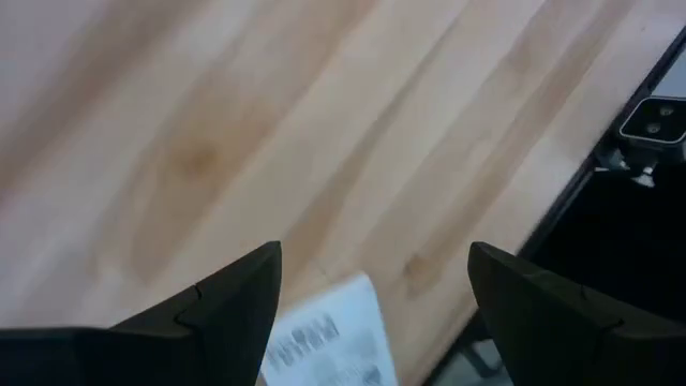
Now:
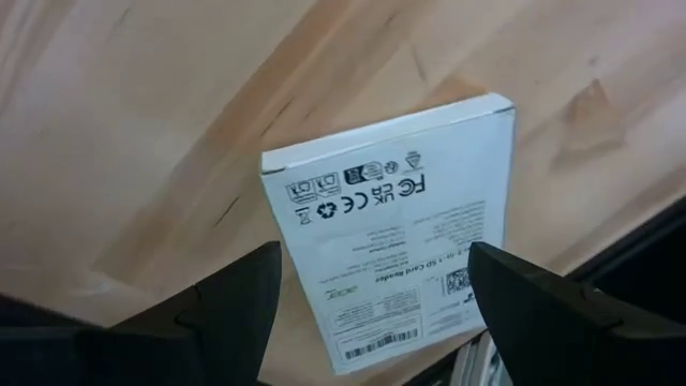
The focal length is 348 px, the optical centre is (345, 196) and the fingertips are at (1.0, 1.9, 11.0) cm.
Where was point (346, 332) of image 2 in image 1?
out of view
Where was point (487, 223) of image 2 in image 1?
[376, 340]
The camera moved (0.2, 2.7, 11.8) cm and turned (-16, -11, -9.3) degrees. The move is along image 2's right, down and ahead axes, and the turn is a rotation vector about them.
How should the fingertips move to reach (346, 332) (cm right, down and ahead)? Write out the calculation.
Match in image 1: out of view, so can't triangulate
Depth ≈ 15.2 cm
Right of the camera = (x - centre x) × depth / focal length = (346 - 345) × 15.2 / 348 = 0.0 cm
Down from the camera = (y - centre y) × depth / focal length = (332 - 196) × 15.2 / 348 = 5.9 cm
From the fingertips = (right, down, depth) - fingertips = (0.0, 5.9, 15.2) - (1.0, 1.9, 11.0) = (-1.0, 4.0, 4.2) cm
Would the fingertips close on that exact spot? no
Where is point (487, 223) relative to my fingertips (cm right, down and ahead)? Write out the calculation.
Match in image 1: (376, 340)
Lens distortion: small
With the camera's turn undone = (376, 340) rotated by (16, 11, 9.3) degrees = (425, 246)
Parallax in x = 425 - 487 = -62 px
Pixels from centre = 425 - 345 = 80 px
Depth = (focal length × move right - pixels from centre × move ahead) / parallax = (348 × 0.2 - 80 × 11.8) / (-62) = (69.6 - 944) / (-62) = -874.4 / (-62) = 14.1 cm
Right of the camera = (x - centre x) × depth / focal length = (487 - 345) × 14.1 / 348 = 5.8 cm
Down from the camera = (y - centre y) × depth / focal length = (223 - 196) × 14.1 / 348 = 1.1 cm
From the fingertips = (right, down, depth) - fingertips = (5.8, 1.1, 14.1) - (1.0, 1.9, 11.0) = (4.8, -0.8, 3.1) cm
Would the fingertips close on that exact spot? no
